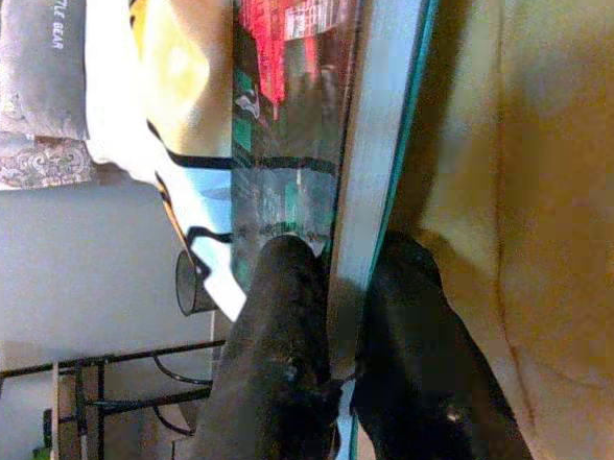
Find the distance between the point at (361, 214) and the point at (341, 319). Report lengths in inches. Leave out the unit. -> 0.8
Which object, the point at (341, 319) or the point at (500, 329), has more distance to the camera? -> point at (500, 329)
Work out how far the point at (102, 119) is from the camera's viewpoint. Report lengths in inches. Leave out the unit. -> 32.7
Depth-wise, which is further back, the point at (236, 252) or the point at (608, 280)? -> point at (236, 252)
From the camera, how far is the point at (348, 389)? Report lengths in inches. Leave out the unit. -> 3.1
